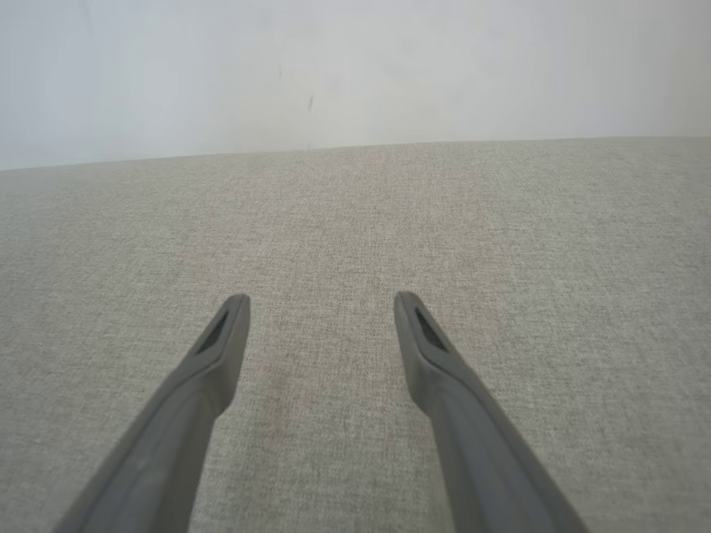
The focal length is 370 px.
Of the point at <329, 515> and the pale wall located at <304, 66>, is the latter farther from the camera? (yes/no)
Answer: Yes
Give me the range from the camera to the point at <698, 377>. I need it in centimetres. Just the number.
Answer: 12.1
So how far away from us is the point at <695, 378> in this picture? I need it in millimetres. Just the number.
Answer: 121
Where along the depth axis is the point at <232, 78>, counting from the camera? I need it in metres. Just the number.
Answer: 0.449
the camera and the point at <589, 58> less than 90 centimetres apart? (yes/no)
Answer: Yes
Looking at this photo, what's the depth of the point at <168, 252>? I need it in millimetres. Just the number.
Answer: 192
